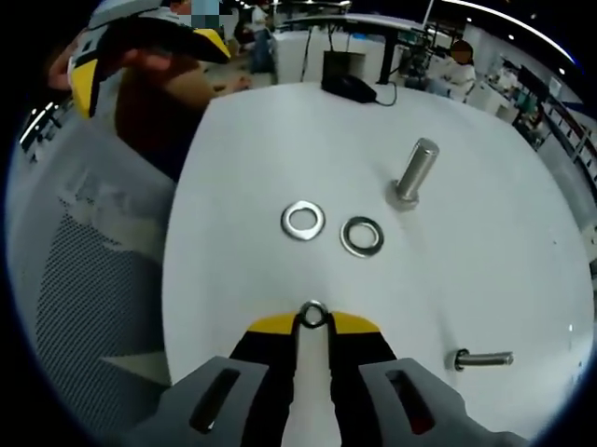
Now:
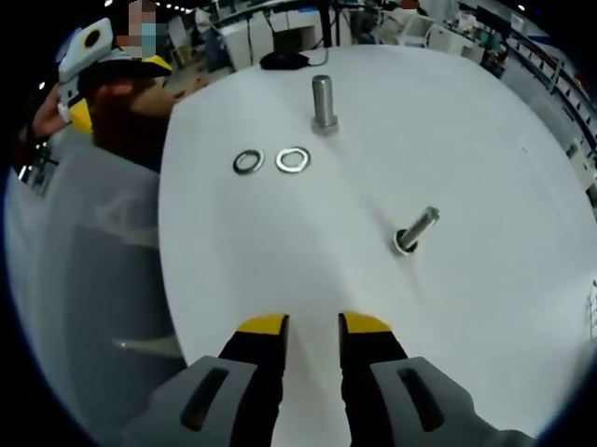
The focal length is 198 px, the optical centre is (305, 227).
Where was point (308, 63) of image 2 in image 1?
[376, 100]
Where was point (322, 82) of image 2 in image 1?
[428, 152]
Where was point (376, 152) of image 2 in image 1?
[448, 246]
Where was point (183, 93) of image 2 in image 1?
[222, 88]
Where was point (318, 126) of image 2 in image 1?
[395, 195]
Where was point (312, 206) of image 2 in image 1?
[377, 308]
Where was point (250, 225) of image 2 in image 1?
hidden
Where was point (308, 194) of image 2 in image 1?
[375, 290]
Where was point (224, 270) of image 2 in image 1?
hidden
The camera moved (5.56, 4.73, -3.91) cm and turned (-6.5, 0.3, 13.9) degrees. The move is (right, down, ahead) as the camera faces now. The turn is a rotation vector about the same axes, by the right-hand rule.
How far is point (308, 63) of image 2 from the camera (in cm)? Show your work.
Same point in image 1: (376, 100)
Lens distortion: too large to triangulate
Depth ≈ 29.7 cm
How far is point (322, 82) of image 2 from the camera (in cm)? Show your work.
Same point in image 1: (428, 152)
Lens distortion: too large to triangulate
Depth ≈ 14.7 cm
